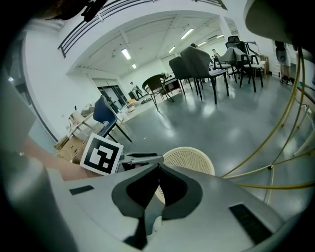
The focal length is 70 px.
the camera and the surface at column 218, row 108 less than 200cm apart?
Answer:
yes
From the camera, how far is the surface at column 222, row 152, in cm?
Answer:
47.0cm or so.
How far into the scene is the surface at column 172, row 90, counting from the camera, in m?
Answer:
Looks like 2.096m.
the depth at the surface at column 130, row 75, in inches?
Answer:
The depth is 196.8in.
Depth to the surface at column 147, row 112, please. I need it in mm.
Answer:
That's 1972mm.
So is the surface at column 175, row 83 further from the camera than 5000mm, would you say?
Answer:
no
